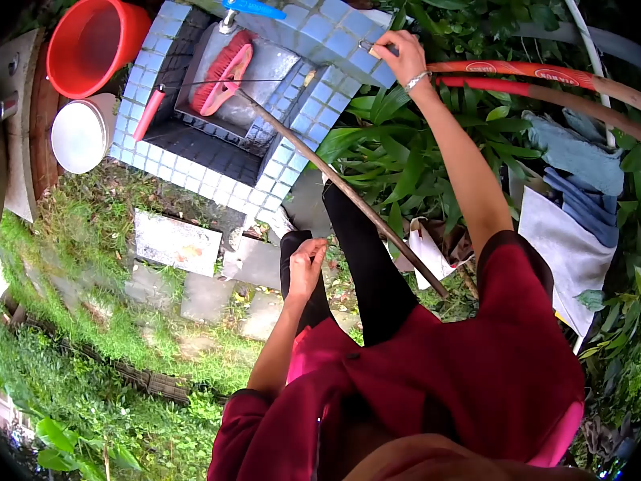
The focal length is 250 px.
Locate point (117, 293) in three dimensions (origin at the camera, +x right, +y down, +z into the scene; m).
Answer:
(-1.439, 0.377, 1.265)

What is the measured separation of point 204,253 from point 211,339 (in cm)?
98.9

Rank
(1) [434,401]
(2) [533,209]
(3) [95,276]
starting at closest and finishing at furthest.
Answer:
(1) [434,401], (2) [533,209], (3) [95,276]

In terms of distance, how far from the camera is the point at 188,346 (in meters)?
1.905

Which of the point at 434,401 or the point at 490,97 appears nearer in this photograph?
the point at 434,401

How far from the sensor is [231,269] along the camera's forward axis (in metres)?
1.287

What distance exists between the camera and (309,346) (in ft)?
1.664

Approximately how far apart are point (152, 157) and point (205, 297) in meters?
1.098

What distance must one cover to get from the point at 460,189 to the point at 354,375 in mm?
279

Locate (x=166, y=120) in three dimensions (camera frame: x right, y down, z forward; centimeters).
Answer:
(-56.5, -44.2, 69.1)

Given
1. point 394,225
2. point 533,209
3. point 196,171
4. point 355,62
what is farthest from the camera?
point 394,225

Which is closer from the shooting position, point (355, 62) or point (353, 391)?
point (353, 391)

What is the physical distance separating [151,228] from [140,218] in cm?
7.9

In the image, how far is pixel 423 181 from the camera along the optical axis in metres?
0.636

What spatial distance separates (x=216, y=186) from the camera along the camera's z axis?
668 millimetres

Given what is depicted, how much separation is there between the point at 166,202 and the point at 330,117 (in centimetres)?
90.9

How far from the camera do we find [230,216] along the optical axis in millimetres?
1091

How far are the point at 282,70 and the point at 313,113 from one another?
0.285 m

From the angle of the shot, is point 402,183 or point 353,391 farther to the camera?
point 402,183

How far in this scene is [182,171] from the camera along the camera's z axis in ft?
2.032

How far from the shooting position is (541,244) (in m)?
0.399

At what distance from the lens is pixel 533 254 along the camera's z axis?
19.9 cm

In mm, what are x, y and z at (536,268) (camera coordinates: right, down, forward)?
(235, 30, 188)
